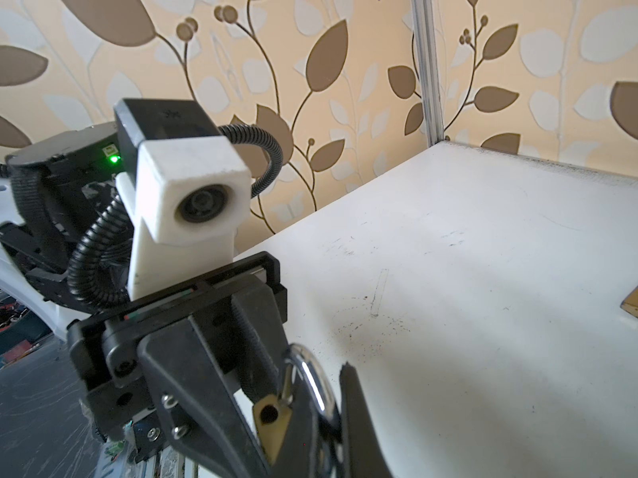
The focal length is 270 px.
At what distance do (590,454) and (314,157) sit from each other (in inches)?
25.24

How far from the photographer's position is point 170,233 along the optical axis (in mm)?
93

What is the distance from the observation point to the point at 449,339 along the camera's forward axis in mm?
314

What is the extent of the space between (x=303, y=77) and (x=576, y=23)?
483 mm

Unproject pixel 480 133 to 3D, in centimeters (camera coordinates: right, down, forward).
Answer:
(40.1, -24.5, 64.4)

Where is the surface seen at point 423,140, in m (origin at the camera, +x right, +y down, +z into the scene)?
(0.315, -0.277, 0.786)

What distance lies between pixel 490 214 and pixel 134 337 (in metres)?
0.50

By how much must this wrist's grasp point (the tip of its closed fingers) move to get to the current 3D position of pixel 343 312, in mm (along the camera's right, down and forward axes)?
(36, 54, 304)

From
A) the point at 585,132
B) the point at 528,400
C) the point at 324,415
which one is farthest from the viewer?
the point at 585,132

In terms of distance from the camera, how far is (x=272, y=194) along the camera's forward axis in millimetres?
692

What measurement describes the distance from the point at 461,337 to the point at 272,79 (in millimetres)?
581

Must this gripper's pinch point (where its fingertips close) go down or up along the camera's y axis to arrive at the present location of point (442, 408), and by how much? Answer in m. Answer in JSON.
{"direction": "down", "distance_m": 0.109}

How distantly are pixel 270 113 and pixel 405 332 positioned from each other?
51.6cm

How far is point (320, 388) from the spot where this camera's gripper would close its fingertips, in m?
0.02

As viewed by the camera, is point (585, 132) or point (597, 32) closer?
point (597, 32)

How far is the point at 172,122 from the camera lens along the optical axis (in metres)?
0.09

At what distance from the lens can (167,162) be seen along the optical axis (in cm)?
8.3

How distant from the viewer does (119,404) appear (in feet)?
0.42

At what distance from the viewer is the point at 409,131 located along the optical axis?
75.6cm

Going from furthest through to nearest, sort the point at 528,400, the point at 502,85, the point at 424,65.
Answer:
the point at 424,65
the point at 502,85
the point at 528,400

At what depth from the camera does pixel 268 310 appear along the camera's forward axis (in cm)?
13.6

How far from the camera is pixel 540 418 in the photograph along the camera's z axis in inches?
9.18

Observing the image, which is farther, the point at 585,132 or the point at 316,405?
the point at 585,132

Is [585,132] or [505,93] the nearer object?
[585,132]

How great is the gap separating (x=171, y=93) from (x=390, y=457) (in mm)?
650

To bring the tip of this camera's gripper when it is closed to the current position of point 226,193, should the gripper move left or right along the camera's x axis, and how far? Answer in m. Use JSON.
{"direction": "left", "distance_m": 0.035}

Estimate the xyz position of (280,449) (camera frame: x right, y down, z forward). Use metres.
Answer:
(-0.009, 0.045, 0.063)
